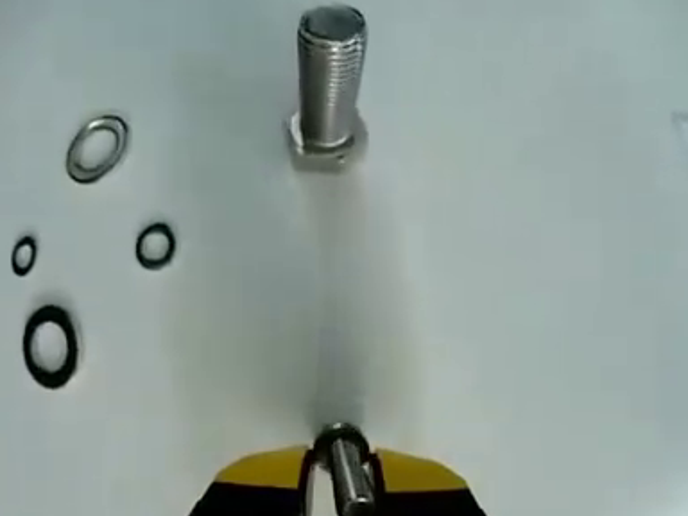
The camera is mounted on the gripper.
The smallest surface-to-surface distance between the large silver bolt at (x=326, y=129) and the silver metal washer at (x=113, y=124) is 8 centimetres.
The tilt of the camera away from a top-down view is 14 degrees.
